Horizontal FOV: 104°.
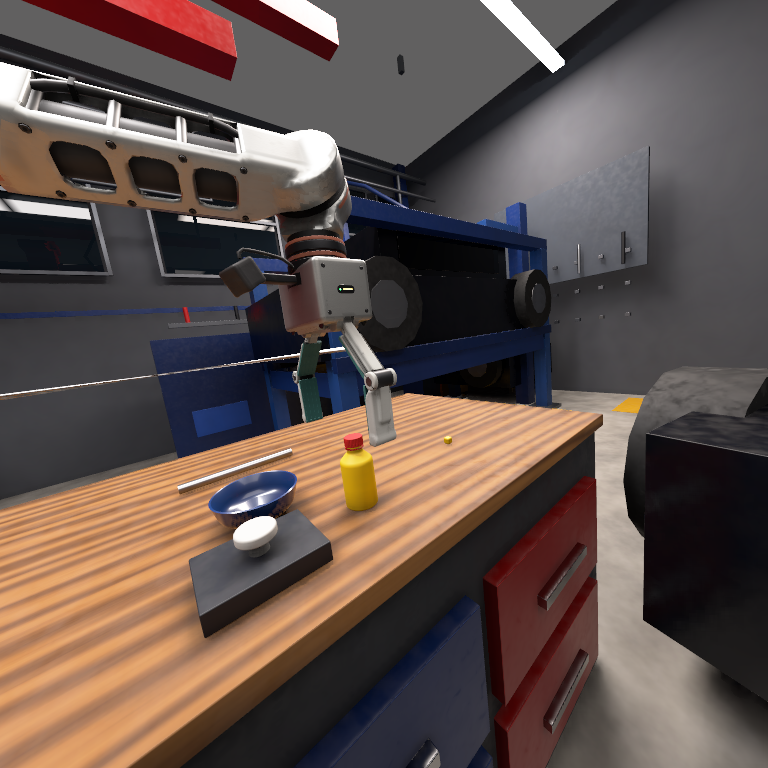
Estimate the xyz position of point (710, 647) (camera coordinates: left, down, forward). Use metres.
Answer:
(-0.778, 0.628, 0.706)

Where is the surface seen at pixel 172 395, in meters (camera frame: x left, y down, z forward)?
(2.148, 0.117, 3.011)

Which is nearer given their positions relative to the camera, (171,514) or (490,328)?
(171,514)

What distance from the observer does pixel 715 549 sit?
0.67 metres

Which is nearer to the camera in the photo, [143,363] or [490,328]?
[490,328]

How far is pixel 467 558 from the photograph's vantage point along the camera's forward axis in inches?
20.22

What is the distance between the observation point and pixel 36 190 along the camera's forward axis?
0.732 ft

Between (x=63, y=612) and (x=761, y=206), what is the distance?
5.22m

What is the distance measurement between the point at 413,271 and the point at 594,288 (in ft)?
10.30

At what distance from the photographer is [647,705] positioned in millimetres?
871

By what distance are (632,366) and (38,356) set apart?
6986 millimetres

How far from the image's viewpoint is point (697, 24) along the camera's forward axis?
2982mm

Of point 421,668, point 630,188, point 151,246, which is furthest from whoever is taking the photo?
point 151,246

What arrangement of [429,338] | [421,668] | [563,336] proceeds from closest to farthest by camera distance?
[421,668] → [429,338] → [563,336]

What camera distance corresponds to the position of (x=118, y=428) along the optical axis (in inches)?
140.56

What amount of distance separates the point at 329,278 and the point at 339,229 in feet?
0.22

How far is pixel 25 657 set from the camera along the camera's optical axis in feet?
1.08

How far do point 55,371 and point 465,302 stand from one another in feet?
14.43

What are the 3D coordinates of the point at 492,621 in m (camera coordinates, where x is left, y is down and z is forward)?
(-0.199, 0.437, 0.545)

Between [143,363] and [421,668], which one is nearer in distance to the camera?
[421,668]

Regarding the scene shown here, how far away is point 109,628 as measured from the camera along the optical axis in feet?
1.16

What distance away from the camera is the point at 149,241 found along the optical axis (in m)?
3.75

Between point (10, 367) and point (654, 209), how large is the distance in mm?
7250
